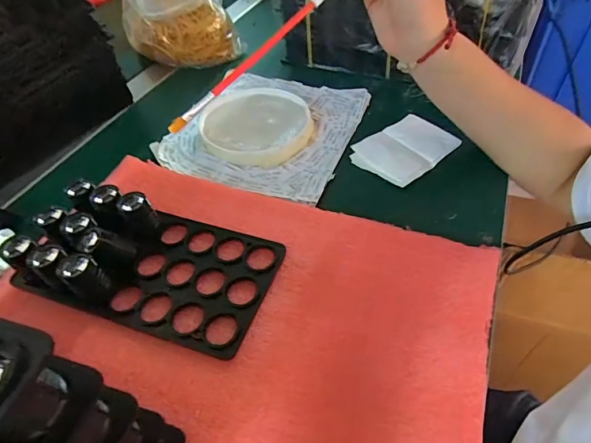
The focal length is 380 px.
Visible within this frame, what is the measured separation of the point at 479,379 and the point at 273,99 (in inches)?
14.11

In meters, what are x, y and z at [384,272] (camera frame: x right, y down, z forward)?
(0.070, 0.040, 0.296)

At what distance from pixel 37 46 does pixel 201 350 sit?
33.7 centimetres

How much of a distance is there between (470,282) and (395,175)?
0.435ft

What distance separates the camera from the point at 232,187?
37.8 cm

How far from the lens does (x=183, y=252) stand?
1.067 feet

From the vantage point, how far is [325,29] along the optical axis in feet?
1.528

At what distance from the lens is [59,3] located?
1.318 feet

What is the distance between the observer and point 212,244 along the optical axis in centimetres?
32.8

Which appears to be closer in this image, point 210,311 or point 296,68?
point 210,311

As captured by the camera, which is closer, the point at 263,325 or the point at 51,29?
the point at 263,325

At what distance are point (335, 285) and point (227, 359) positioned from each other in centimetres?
9.3

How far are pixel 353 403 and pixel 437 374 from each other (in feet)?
0.186

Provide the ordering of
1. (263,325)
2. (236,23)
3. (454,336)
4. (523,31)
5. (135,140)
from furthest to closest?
(236,23) → (135,140) → (523,31) → (263,325) → (454,336)

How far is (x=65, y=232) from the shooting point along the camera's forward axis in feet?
1.017

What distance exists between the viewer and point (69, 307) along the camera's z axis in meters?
0.307

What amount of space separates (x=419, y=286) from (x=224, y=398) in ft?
0.514

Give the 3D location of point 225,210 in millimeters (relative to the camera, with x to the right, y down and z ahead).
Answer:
(-62, -10, 354)

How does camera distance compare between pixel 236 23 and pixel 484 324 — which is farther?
pixel 236 23

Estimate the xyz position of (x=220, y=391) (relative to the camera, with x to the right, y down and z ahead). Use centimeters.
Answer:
(-4.8, 11.1, 25.6)

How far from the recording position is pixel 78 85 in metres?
0.434

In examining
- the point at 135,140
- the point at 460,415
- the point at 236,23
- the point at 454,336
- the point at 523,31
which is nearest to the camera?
the point at 460,415

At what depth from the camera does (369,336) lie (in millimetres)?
266
